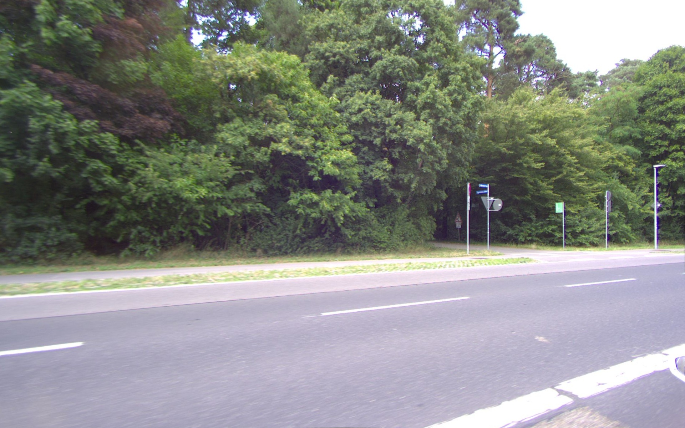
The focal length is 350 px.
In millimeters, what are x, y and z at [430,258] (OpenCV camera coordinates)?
(3156, 1507, 13067)

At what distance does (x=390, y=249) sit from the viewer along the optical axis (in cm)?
1664

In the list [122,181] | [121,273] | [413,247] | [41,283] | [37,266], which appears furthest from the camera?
[413,247]

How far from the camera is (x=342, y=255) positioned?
14309 millimetres

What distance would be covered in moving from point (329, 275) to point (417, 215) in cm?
1220

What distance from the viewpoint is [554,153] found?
25.1 meters

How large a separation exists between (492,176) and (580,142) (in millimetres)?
6753

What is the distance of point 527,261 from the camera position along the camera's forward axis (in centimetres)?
1180

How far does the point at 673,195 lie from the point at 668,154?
13.6 ft

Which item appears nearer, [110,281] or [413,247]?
[110,281]

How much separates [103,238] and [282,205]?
6629 mm

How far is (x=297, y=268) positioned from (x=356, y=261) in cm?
243

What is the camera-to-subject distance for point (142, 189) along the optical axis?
1107 cm

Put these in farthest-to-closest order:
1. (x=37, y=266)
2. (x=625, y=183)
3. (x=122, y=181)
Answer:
(x=625, y=183)
(x=122, y=181)
(x=37, y=266)

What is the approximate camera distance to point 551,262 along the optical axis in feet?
38.5

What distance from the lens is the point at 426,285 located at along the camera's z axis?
24.3ft

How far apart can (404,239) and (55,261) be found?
13.9m

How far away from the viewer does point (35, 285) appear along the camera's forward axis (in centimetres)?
664

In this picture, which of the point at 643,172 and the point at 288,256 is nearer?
the point at 288,256

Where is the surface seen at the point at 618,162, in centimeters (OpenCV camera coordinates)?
(2084, -400, 2674)

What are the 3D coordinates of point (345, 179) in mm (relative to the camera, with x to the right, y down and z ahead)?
(23, -1556, 15455)

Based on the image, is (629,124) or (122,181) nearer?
(122,181)

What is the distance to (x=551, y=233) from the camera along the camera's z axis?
24491 mm
